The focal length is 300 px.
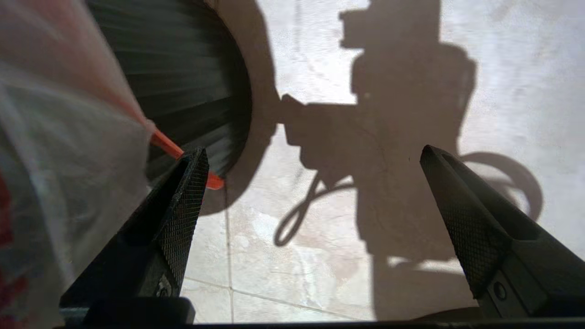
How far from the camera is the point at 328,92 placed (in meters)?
0.235

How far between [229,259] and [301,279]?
0.082m

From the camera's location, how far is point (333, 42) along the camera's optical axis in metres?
0.221

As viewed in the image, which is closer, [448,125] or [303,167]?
[448,125]

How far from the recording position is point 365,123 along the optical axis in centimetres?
23.4

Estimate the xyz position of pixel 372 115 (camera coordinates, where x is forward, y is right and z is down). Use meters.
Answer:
(0.230, 0.062, -0.039)

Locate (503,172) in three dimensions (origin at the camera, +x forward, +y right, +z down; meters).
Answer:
(0.218, 0.158, 0.006)

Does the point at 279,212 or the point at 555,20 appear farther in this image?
the point at 279,212

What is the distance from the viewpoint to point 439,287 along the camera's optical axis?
0.264 metres

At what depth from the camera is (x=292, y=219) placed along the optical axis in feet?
0.936

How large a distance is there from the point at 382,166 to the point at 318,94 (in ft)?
0.260

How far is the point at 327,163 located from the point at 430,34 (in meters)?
0.123

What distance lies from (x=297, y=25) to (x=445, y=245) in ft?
0.719

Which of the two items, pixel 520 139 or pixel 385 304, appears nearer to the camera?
pixel 520 139

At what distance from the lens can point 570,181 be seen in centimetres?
20.7

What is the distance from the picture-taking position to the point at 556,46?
0.184m

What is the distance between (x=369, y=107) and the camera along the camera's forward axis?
9.01 inches

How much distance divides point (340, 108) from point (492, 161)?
4.75 inches

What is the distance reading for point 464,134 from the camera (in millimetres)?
216

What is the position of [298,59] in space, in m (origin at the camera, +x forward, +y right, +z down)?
(0.233, 0.004, -0.084)

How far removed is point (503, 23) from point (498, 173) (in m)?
0.104
